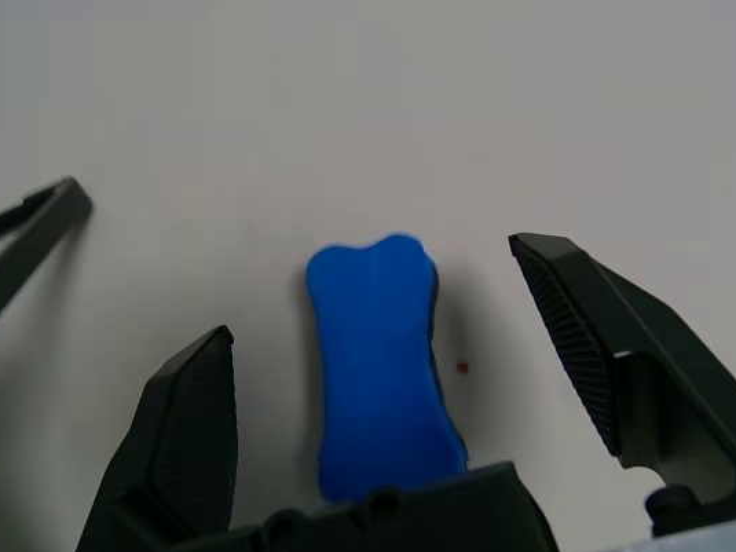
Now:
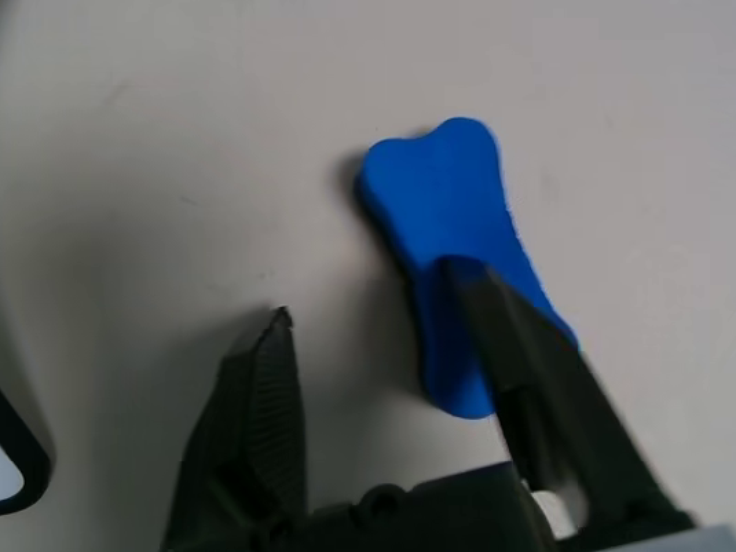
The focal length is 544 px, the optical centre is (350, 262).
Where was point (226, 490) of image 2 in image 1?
on the gripper
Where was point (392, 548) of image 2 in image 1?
on the gripper
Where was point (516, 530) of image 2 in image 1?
on the gripper
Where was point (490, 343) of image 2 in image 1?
on the gripper
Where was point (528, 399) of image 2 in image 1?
on the gripper
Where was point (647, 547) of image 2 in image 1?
on the gripper
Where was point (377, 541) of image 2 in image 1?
on the gripper
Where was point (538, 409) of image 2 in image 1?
on the gripper
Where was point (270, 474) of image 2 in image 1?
on the gripper
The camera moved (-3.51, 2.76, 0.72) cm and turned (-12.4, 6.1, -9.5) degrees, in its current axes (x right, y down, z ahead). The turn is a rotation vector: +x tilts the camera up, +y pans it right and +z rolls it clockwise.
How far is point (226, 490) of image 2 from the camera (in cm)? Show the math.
Match in image 1: it moves with the camera, so can't triangulate
Depth ~ 8.5 cm
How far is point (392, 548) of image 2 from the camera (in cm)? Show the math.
Match in image 1: it moves with the camera, so can't triangulate
Depth ~ 6.2 cm
